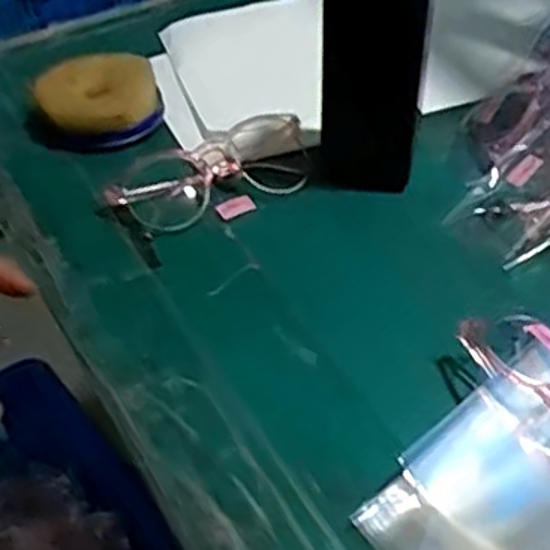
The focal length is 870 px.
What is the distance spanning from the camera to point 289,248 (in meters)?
0.485

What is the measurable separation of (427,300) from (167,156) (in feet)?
0.548

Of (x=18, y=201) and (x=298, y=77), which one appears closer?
(x=18, y=201)

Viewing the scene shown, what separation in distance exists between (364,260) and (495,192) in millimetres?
88

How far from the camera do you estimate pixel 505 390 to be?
391mm

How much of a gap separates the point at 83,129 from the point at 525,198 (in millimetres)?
264

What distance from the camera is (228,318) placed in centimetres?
45.1

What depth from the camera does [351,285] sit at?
47.2 cm

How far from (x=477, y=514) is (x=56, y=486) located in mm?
693

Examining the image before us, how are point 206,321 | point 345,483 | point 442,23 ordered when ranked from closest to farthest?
point 345,483 < point 206,321 < point 442,23

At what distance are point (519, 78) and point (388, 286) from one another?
172 mm

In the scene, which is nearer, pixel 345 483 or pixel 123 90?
pixel 345 483

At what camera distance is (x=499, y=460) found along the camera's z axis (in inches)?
14.37

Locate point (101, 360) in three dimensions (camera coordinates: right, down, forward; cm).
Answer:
(-8.6, 4.3, 44.2)

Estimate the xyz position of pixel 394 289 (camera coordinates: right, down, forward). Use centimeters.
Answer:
(6.6, 0.8, 47.0)

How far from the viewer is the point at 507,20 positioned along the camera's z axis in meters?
0.652

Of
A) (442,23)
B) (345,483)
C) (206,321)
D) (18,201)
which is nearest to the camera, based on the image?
(345,483)

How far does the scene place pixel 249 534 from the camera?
358mm

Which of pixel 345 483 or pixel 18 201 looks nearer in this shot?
pixel 345 483

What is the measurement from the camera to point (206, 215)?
1.636 feet

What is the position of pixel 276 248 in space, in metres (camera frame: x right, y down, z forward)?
(0.001, -0.014, 0.484)

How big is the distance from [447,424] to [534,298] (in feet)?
0.408

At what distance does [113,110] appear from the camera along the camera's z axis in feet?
1.754
